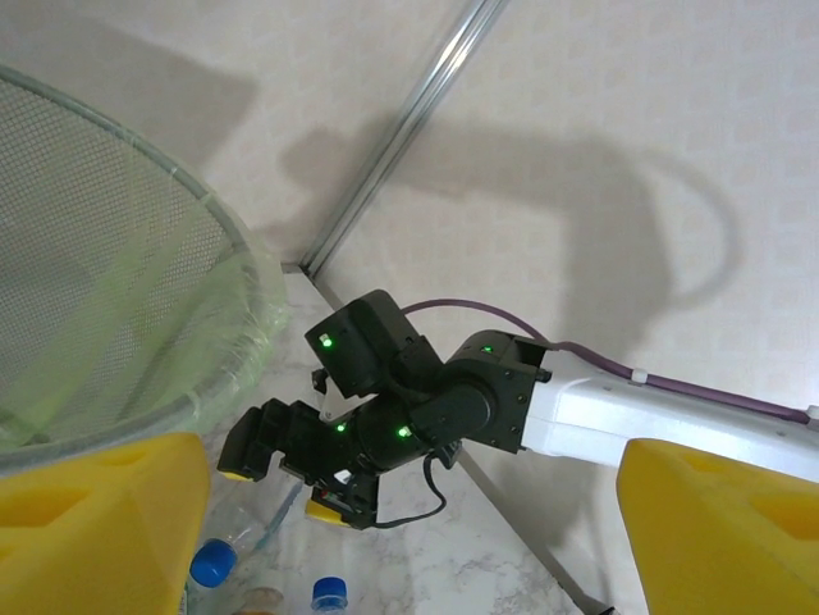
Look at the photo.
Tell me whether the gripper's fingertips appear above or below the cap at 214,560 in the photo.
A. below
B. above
B.
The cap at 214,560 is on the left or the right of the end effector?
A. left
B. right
A.
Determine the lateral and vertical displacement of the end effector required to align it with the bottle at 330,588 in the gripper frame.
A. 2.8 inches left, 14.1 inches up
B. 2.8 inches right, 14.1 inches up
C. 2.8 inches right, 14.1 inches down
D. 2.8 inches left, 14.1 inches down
D.
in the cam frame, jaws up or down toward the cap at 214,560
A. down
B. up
A.
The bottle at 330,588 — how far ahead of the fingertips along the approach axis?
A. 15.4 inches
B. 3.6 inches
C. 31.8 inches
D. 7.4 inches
D.
